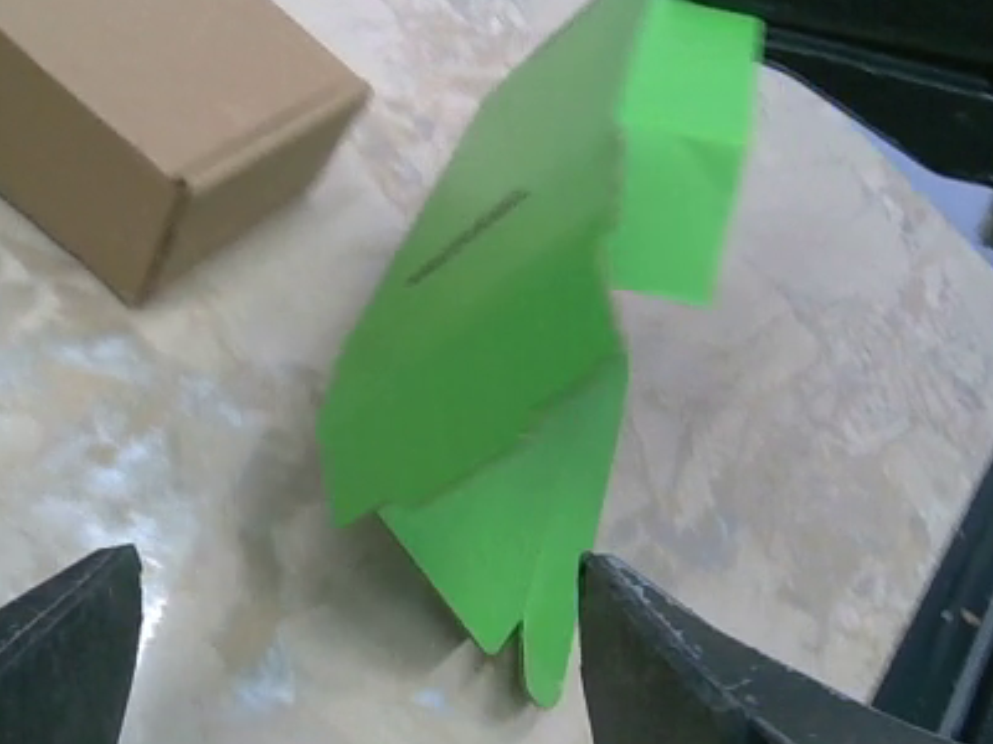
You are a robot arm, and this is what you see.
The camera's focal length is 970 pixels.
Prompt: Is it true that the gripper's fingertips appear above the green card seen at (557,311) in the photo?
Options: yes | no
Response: no

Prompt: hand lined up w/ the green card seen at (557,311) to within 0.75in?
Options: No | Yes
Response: No

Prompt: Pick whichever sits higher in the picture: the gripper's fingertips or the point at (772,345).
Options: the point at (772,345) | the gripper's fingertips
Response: the point at (772,345)

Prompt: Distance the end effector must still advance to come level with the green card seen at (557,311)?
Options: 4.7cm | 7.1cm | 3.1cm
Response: 4.7cm

